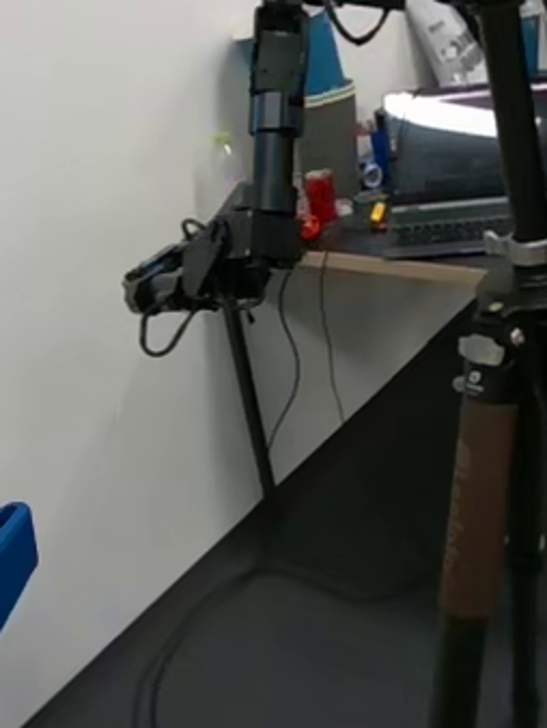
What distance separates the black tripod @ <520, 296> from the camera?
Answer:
65.3cm
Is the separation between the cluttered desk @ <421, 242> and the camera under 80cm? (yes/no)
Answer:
no
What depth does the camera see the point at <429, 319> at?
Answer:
252.3cm
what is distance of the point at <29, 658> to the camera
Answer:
158.6cm
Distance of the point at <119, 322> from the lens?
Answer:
161.5cm
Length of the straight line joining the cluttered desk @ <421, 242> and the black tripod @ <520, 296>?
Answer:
85.3cm
